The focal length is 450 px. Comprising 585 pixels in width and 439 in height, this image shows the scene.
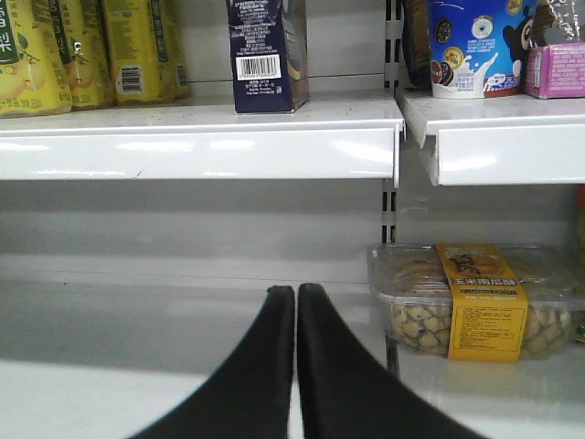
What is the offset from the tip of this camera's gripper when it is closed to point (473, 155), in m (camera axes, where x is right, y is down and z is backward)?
(0.089, -0.054, -0.104)

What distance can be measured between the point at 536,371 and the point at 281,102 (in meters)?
0.404

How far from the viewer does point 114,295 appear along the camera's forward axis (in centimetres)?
72.2

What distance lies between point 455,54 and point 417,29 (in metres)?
0.137

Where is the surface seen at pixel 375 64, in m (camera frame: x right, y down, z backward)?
(0.104, -0.177, -0.574)

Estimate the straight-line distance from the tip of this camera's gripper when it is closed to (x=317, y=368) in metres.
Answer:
0.042

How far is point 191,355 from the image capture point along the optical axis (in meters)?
0.559

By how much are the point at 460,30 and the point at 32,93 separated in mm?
358

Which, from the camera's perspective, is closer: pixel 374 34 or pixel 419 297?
pixel 419 297

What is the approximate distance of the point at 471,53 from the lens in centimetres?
33.9

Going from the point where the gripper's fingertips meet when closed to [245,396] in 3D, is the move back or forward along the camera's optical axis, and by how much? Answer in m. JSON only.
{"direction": "back", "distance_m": 0.052}

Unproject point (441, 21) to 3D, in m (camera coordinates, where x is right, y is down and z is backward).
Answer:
(0.113, -0.139, -0.347)

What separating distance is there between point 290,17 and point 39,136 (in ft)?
0.625

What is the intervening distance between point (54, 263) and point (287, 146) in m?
0.665

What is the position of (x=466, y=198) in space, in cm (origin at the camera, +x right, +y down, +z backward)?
(23.0, -0.8, -60.3)

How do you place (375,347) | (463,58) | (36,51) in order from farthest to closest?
(375,347)
(36,51)
(463,58)

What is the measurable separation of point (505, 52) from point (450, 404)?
331 mm

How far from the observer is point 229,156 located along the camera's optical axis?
271mm

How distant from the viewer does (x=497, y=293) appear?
1.543ft

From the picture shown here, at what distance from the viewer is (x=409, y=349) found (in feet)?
1.752

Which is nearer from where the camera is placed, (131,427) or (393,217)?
(131,427)

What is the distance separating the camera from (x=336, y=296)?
670mm

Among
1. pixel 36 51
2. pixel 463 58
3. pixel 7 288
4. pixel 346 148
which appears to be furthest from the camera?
pixel 7 288

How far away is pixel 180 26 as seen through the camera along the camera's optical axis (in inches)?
23.41

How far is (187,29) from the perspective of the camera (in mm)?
597

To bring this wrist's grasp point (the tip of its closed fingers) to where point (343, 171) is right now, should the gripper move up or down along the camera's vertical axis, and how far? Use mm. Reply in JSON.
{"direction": "up", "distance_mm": 49}

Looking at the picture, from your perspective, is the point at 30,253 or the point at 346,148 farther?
the point at 30,253
